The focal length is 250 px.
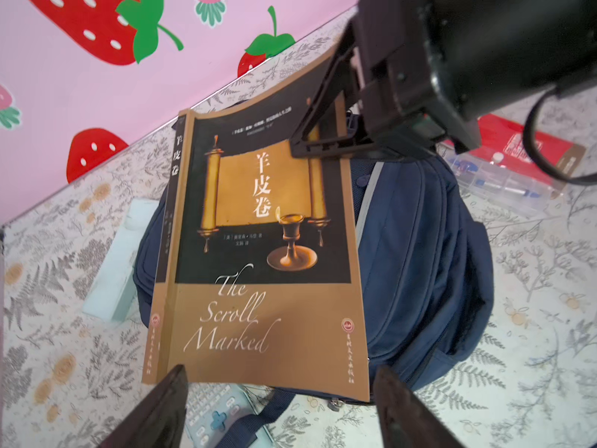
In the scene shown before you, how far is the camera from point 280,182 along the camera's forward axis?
20.9 centimetres

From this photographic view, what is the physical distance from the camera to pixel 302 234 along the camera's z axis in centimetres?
19.1

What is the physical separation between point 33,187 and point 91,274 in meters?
0.258

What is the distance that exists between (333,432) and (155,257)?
1.005 feet

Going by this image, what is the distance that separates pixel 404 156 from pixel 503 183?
0.291 m

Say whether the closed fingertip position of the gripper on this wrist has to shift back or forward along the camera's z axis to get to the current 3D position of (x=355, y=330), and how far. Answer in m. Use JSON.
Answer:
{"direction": "forward", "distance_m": 0.071}

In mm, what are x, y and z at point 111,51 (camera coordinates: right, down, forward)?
(-324, -279, 425)

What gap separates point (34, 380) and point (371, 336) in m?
0.514

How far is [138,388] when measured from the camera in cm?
32.9

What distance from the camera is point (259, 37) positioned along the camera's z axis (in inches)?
21.60

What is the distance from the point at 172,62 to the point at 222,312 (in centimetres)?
50.8

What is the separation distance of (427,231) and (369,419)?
205 mm

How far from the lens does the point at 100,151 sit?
0.519 metres

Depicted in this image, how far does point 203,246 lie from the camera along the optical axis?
8.27 inches

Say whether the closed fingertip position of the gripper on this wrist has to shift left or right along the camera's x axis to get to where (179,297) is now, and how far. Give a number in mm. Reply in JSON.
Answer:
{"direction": "left", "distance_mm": 93}

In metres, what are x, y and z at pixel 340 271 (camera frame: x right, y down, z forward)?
(0.028, 0.031, 0.173)

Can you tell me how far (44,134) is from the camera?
0.448 metres

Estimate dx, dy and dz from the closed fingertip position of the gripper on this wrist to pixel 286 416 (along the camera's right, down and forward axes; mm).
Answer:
(-8, 160, 199)

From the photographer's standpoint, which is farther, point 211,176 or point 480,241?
point 480,241

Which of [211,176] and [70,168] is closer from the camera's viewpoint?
[211,176]

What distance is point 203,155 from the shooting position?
24.7 centimetres

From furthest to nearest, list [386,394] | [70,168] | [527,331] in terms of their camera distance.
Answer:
[70,168], [527,331], [386,394]

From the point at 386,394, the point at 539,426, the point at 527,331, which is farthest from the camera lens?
the point at 527,331

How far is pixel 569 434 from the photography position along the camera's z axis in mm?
253

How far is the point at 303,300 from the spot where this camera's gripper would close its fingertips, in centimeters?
8.5

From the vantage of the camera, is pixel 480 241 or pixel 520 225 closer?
pixel 480 241

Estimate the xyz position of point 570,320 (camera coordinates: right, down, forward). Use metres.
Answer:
(0.297, 0.099, 0.290)
